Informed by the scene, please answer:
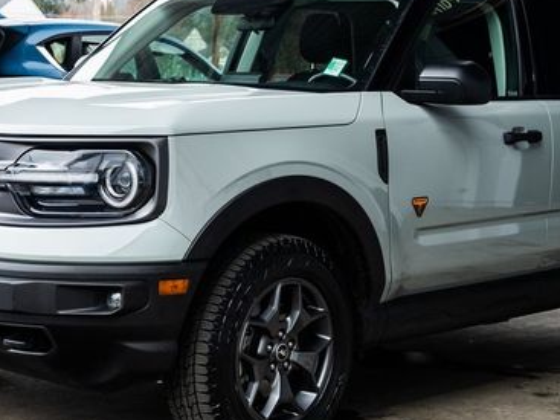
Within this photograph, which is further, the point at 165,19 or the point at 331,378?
the point at 165,19

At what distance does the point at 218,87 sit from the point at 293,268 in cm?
79

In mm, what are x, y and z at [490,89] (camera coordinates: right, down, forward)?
(833, -477, 5173)

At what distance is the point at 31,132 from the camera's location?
4.06m

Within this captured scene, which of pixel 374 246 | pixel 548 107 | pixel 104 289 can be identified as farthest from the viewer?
pixel 548 107

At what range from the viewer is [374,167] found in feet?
15.4

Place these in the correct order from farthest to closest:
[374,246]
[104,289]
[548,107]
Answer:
[548,107], [374,246], [104,289]

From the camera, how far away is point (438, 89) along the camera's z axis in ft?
15.8

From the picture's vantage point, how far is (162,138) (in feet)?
13.2

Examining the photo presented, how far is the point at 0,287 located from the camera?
13.1 feet

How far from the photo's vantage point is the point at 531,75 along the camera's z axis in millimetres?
5566

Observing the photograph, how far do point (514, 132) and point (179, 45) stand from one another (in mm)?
1454

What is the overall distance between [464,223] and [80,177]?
68.2 inches

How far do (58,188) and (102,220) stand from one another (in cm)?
18

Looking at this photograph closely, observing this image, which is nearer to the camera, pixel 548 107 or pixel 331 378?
pixel 331 378

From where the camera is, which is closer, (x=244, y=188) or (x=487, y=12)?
(x=244, y=188)

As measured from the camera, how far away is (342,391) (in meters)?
4.67

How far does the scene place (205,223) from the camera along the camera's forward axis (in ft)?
13.5

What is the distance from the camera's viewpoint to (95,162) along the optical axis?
13.2ft

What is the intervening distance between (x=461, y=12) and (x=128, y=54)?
1432mm

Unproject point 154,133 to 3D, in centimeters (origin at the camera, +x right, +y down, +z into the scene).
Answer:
(-39, -24, 403)

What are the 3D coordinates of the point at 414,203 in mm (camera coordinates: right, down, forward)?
(498, -23, 4856)

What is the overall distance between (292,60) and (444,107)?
62 centimetres
